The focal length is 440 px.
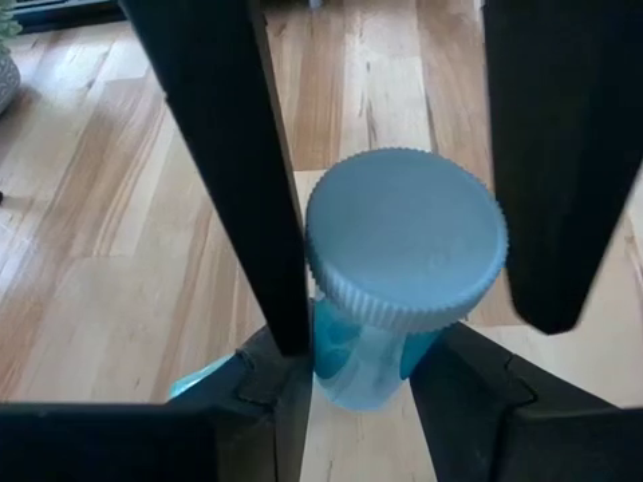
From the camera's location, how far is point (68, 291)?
251 millimetres

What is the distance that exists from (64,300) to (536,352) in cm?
24.9

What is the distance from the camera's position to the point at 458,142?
260 millimetres

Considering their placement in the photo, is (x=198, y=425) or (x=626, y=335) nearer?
(x=198, y=425)

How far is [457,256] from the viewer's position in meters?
0.061

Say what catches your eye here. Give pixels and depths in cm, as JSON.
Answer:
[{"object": "blue bottle", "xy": [385, 287], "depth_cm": 5.9}]

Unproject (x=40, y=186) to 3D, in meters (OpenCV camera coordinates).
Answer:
(-0.196, -0.038, 0.304)

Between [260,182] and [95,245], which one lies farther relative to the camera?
[95,245]

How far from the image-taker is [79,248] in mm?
267

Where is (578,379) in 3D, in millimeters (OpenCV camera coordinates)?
(108, 58, 180)

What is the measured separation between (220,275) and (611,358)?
0.191m

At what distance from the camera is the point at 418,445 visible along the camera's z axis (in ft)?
0.582

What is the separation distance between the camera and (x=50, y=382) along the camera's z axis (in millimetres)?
222

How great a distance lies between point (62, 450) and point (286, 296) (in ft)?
0.134

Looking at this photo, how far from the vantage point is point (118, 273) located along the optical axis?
252mm

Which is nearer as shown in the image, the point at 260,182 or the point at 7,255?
the point at 260,182

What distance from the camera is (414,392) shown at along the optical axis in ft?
0.315

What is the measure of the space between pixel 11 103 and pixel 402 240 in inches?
16.70
